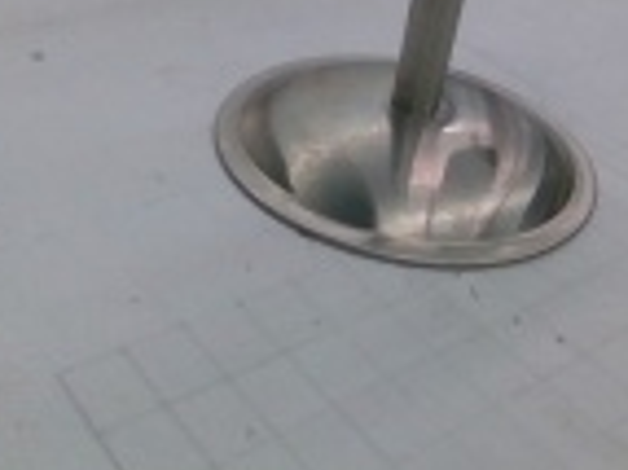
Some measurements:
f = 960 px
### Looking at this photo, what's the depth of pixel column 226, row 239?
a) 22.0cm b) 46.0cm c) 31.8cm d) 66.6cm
c) 31.8cm

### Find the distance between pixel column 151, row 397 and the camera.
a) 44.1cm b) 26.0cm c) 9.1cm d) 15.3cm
b) 26.0cm

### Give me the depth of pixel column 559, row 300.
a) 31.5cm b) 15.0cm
a) 31.5cm

